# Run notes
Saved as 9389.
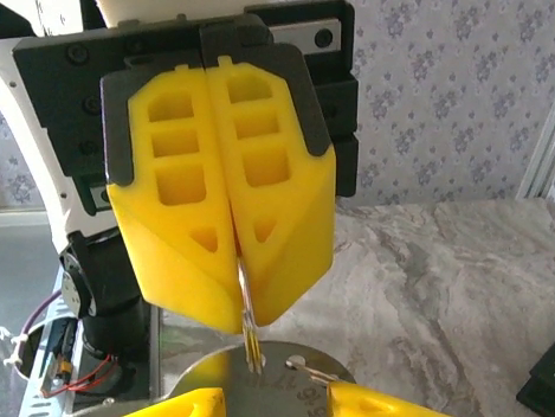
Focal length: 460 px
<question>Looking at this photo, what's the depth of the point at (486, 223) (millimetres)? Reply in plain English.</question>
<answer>The distance between the camera and the point at (486, 223) comes out to 778 mm.</answer>
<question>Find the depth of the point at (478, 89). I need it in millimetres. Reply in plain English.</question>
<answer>In camera coordinates, the point at (478, 89) has a depth of 799 mm.</answer>
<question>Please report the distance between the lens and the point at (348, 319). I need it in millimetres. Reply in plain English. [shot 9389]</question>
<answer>Seen from the camera, the point at (348, 319) lies at a depth of 561 mm.</answer>
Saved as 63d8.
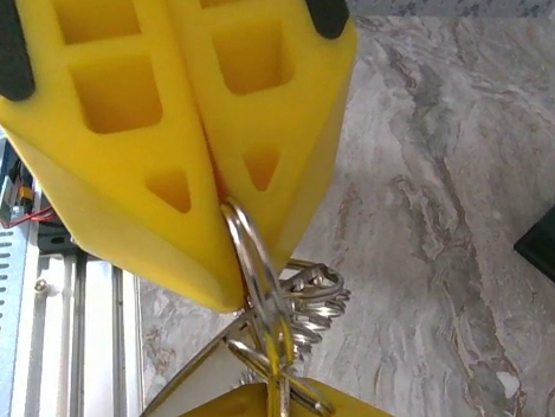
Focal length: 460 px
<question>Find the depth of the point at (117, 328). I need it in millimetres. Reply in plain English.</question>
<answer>The z-distance from the camera to the point at (117, 328) is 358 mm.</answer>
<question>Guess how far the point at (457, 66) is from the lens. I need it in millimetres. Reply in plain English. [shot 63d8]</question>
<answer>The camera sees the point at (457, 66) at a depth of 632 mm.</answer>
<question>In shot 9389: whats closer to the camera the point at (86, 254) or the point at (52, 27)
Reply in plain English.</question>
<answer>In the comparison between the point at (86, 254) and the point at (52, 27), the closer to the camera is the point at (52, 27).</answer>
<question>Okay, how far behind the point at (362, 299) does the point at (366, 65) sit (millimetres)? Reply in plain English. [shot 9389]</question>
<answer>The depth of the point at (366, 65) minus the depth of the point at (362, 299) comes out to 140 mm.</answer>
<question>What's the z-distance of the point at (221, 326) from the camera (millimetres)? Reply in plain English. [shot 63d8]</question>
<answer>By my estimate, the point at (221, 326) is 370 mm from the camera.</answer>
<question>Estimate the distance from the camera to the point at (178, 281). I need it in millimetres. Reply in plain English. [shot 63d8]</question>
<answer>The camera sees the point at (178, 281) at a depth of 68 mm.</answer>
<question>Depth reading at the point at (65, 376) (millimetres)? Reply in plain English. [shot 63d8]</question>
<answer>Seen from the camera, the point at (65, 376) lies at a depth of 331 mm.</answer>
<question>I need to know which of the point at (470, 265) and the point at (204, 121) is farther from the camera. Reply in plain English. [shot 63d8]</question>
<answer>From the camera's viewpoint, the farther of the point at (470, 265) and the point at (204, 121) is the point at (470, 265).</answer>
